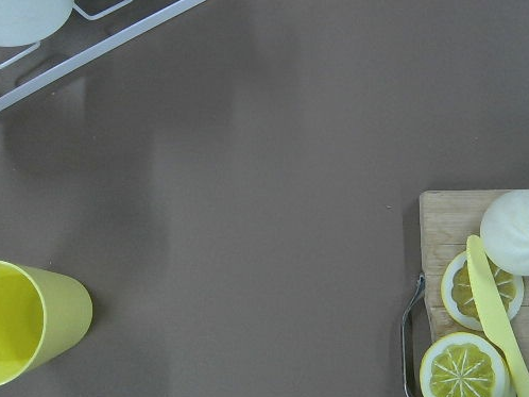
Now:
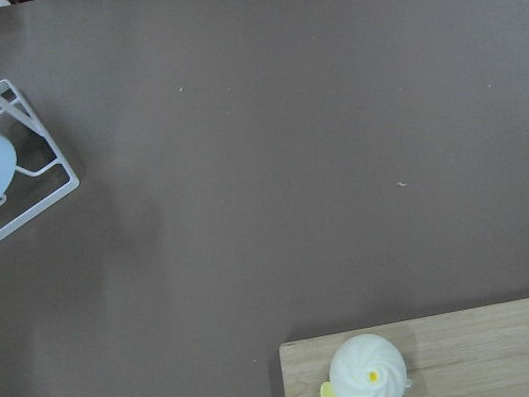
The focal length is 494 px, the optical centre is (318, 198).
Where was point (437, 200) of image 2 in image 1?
out of view
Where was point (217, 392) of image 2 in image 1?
[345, 233]
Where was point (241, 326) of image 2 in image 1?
[377, 169]
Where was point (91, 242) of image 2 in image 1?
[222, 58]
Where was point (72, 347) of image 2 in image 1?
[193, 165]
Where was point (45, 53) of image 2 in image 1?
out of view
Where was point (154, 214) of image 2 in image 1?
[292, 38]
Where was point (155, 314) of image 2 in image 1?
[285, 144]
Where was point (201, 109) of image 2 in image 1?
out of view
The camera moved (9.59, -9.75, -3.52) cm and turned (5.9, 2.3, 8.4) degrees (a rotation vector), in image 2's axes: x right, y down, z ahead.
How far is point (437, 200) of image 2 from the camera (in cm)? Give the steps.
Match in image 1: out of view, so can't triangulate
Estimated depth: about 45.0 cm
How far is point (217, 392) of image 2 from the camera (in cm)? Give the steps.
Match in image 1: (345, 233)
Lens distortion: small
With the camera's turn undone = (345, 233) rotated by (-5.9, -2.3, -8.4) degrees = (334, 281)
Parallax in x = 334 - 217 = 117 px
Pixels from centre = 334 - 318 = 16 px
Depth = (focal length * move right - pixels from centre * move ahead) / parallax = (494 * 9.59 - 16 * (-3.52)) / 117 = (4737.46 - (-56.32)) / 117 = 4793.78 / 117 = 41.0 cm
